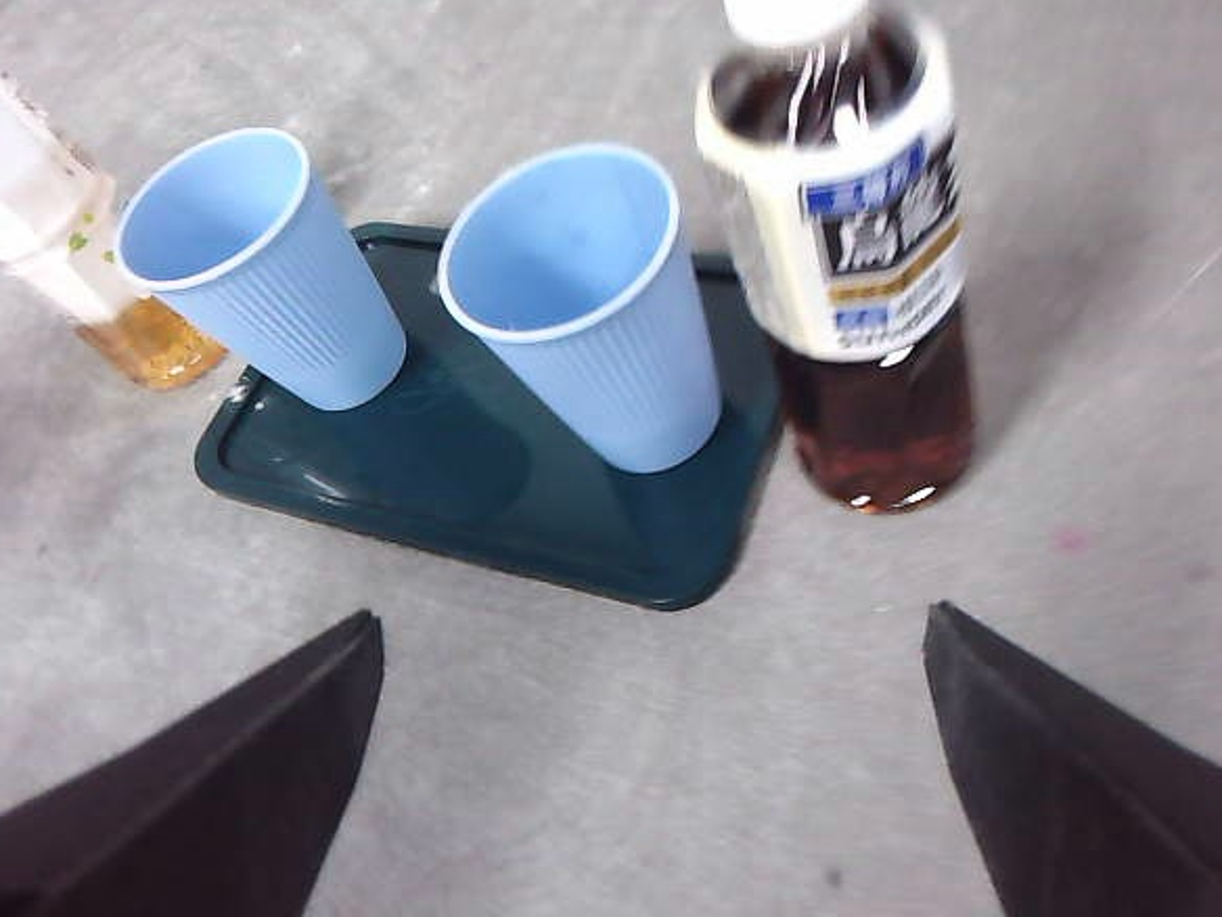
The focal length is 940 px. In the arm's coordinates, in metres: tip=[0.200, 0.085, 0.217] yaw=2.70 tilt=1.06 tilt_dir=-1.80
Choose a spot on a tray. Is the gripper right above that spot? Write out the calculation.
Tray: at (457, 467)
Where the gripper would land: (886, 912)
Error right in the picture ≈ -0.151 m
Error up in the picture ≈ 0.170 m
Picture right, in the arm's axes = (cos(yaw), sin(yaw)) = (cos(2.70), sin(2.70)) = (-0.904, 0.427)
Picture up, in the arm's axes = (-sin(yaw), cos(yaw)) = (-0.427, -0.904)
Move = error right × picture right + error up × picture up = -0.151 × (-0.904, 0.427) + 0.170 × (-0.427, -0.904) = (0.064, -0.218) m
Goal = tip + move = (0.200, 0.085) + (0.064, -0.218) = (0.264, -0.133) m
Distance to move = √(0.064² + (-0.218)²) = 0.227 m
Lined up (within 0.02 m)? 0.227 ≥ 0.02, so no
